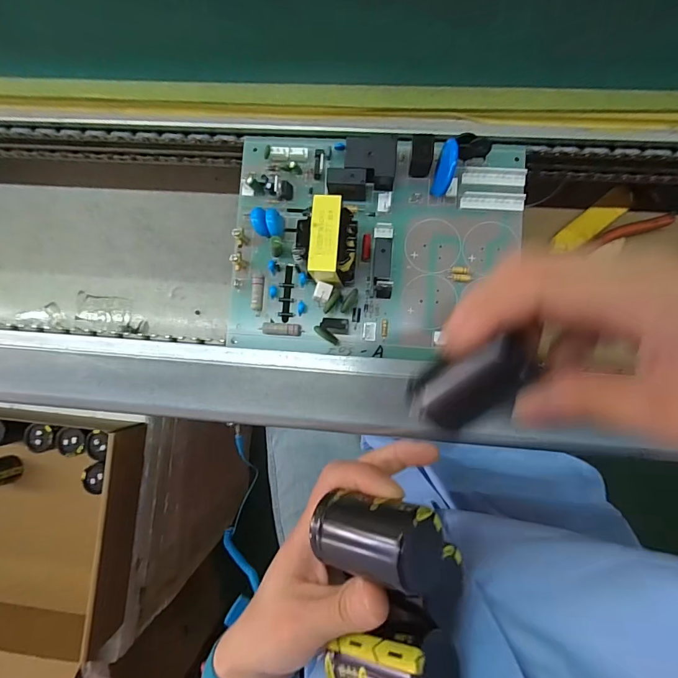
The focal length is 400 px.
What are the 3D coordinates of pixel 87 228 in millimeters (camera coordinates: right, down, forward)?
(-246, -108, 390)

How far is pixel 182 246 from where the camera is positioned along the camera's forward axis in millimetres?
378

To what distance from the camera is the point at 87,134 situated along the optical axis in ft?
0.95

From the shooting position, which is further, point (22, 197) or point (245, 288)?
point (22, 197)

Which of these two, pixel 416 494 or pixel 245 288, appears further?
pixel 416 494

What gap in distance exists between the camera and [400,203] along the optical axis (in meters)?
0.26

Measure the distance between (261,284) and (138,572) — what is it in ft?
1.53

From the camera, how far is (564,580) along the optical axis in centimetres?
19.7

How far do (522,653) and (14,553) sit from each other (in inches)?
25.89

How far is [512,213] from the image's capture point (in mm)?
256

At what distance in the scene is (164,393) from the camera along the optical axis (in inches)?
9.96

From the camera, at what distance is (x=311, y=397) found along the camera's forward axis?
0.25 m

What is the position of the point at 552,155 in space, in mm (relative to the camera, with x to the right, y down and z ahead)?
(140, -120, 262)

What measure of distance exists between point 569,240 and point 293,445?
319 mm

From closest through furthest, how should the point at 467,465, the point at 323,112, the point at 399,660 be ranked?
the point at 399,660, the point at 323,112, the point at 467,465

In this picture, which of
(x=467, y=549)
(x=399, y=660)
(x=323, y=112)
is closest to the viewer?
(x=399, y=660)

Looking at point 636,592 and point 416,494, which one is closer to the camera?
point 636,592

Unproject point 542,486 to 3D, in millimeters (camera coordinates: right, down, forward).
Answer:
(169, 123, 332)

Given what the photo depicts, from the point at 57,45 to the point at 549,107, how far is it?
37.5 centimetres

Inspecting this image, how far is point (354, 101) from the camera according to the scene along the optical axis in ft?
0.84

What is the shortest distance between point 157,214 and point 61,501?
0.44m

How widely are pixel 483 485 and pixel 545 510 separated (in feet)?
0.16

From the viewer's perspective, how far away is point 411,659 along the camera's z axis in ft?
0.53
